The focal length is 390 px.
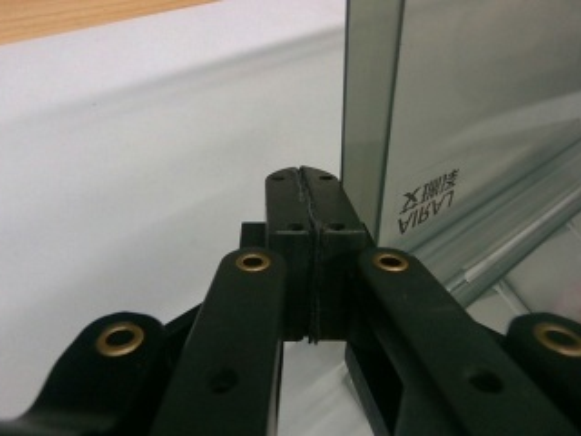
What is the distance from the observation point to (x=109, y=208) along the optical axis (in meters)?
0.15

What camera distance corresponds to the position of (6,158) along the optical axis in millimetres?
146

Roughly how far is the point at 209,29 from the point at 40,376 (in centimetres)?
17.9

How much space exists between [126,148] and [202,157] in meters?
0.03

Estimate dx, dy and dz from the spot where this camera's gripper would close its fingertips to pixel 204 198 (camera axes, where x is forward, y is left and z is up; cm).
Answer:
(5.1, 4.1, 1.4)

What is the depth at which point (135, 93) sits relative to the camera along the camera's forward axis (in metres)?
0.18

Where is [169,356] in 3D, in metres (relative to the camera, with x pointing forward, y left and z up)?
(0.064, 0.020, -0.023)

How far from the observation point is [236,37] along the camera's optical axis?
21.1 cm

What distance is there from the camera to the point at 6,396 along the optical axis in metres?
0.11

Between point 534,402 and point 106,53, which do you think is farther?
point 106,53

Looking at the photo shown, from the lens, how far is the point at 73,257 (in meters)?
0.14

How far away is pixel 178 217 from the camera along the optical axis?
0.514 feet

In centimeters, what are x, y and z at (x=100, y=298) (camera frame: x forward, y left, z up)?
(13.5, 6.7, -2.9)

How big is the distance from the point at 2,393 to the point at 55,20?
18.8 cm

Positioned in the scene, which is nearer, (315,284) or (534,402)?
(534,402)

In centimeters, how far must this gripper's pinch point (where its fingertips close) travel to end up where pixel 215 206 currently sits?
6.3

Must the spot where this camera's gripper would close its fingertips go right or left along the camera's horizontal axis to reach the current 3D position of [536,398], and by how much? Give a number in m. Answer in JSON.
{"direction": "right", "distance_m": 0.026}

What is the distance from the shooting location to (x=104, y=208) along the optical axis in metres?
0.15

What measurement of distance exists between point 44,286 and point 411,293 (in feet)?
0.40

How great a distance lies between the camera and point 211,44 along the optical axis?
0.666 ft

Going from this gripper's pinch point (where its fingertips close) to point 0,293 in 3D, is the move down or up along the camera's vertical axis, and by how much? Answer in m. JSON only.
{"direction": "down", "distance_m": 0.019}

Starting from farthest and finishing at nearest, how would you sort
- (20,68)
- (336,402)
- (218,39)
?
(218,39), (20,68), (336,402)

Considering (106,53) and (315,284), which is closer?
(315,284)

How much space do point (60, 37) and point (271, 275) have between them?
6.94 inches

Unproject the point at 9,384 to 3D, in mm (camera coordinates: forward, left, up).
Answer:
(116, 87, -51)

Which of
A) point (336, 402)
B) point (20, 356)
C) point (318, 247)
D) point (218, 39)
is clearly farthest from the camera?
point (218, 39)

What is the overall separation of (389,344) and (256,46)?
18.9 centimetres
